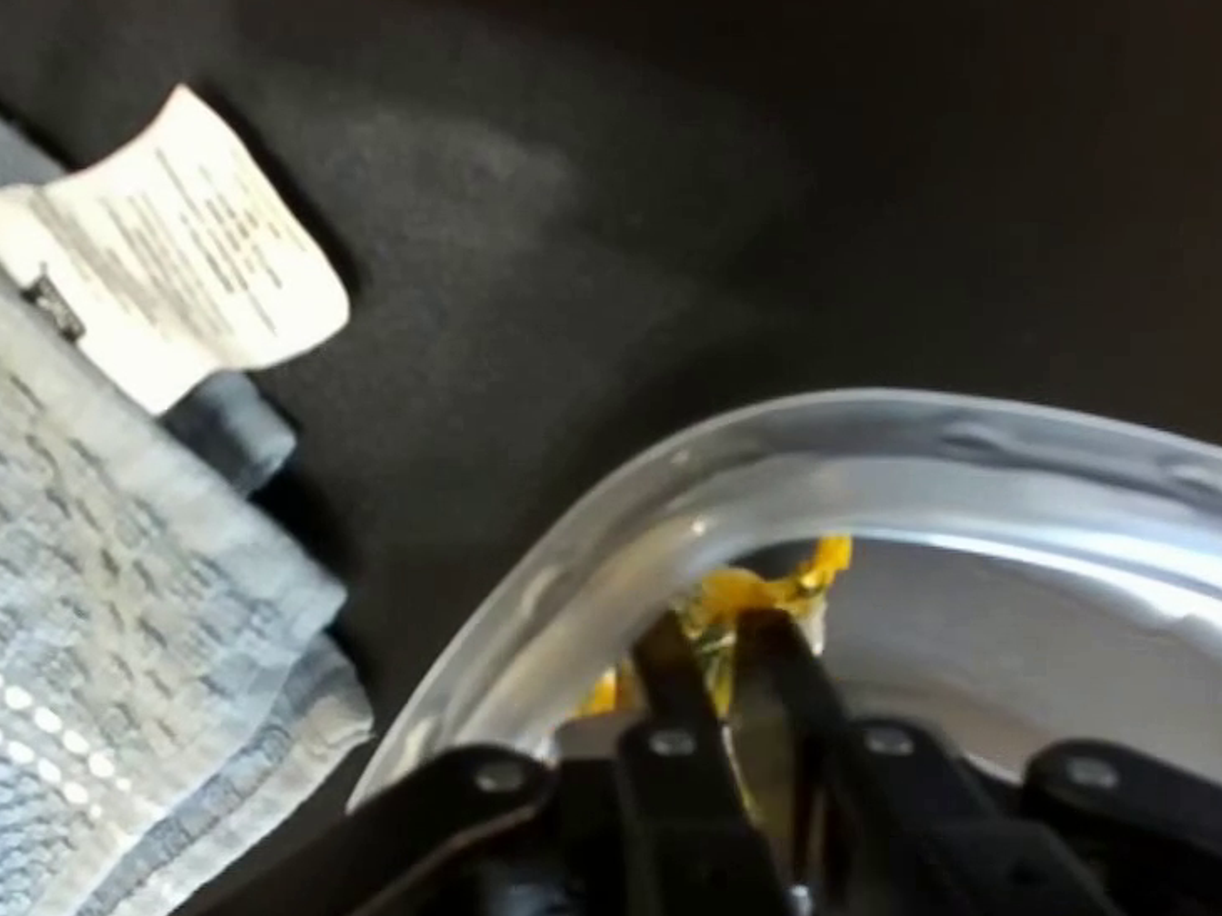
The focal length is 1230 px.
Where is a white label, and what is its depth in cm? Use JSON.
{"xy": [179, 258], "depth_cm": 16.2}
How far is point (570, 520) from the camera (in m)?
0.180
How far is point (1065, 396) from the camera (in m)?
0.174
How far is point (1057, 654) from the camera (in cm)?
18.3
